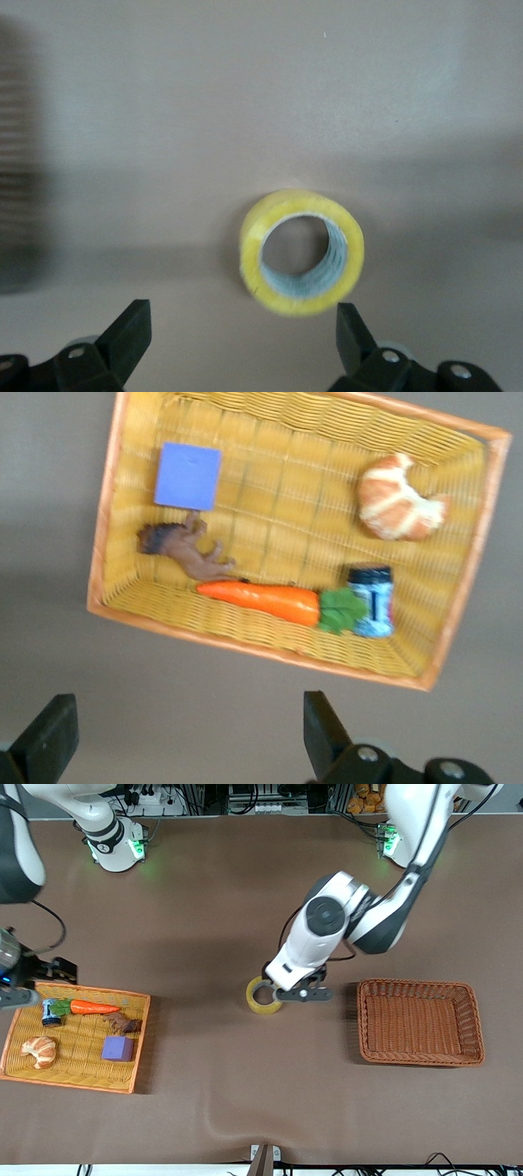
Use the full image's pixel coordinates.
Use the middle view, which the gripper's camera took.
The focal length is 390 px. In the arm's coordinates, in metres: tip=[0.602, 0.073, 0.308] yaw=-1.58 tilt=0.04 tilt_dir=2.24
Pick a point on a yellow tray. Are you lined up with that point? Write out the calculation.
Yellow tray: pixel (295, 654)
Where the gripper would land: (214, 574)
Gap right in the picture ~ 0.089 m
Gap up in the picture ~ -0.084 m
Picture right, in the arm's axes = (cos(yaw), sin(yaw)) = (cos(-1.58), sin(-1.58)) = (-0.009, -1.000)
Picture up, in the arm's axes = (-sin(yaw), cos(yaw)) = (1.000, -0.009)
Move = gap right * picture right + gap up * picture up = 0.089 * (-0.009, -1.000) + (-0.084) * (1.000, -0.009) = (-0.085, -0.088) m
Target = tip + move = (0.602, 0.073) + (-0.085, -0.088) = (0.517, -0.015) m
Distance to move = sqrt((-0.085)**2 + (-0.088)**2) = 0.122 m
Lined up (within 0.02 m)? 0.122 >= 0.02, so no
